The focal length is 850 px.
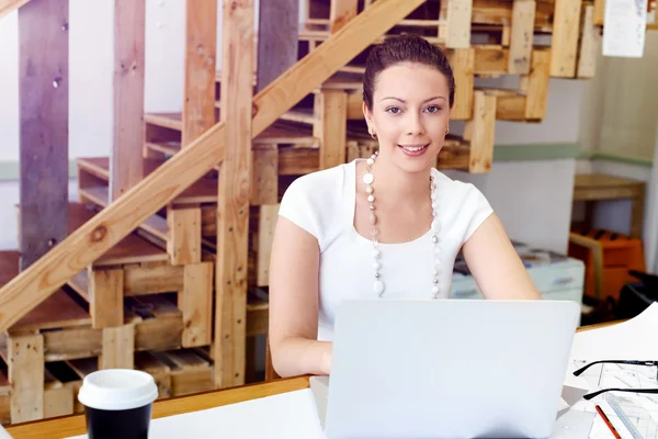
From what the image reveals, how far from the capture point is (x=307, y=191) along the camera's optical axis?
6.11 ft

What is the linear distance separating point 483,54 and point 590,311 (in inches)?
65.7

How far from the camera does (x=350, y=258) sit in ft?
6.13

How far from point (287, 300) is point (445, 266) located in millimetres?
402

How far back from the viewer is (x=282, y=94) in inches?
113

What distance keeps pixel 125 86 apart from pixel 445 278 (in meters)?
1.27

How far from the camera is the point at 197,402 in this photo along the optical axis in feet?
4.32

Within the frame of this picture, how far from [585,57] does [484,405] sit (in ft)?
8.24

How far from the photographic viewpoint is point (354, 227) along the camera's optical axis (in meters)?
1.89

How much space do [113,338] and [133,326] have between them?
0.24 ft

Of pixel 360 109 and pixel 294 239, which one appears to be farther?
pixel 360 109

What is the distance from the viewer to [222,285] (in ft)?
9.41

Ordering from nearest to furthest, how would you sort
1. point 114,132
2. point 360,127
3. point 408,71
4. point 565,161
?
1. point 408,71
2. point 114,132
3. point 360,127
4. point 565,161

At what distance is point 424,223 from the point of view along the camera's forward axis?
193 centimetres

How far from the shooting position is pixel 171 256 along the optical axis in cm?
280

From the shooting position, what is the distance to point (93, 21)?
10.6ft

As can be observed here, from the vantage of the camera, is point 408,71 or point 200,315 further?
point 200,315

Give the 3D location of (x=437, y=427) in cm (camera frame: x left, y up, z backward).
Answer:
(-14, -28, -114)

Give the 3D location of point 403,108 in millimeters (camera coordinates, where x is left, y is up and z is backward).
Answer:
(-154, 231, -1771)

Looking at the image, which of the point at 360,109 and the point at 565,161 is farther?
the point at 565,161

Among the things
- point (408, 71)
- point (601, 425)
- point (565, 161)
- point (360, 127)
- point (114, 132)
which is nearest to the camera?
point (601, 425)

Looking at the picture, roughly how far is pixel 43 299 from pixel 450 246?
1.34 meters

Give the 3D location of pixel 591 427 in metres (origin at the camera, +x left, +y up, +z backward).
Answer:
(-0.39, -0.31, -1.26)
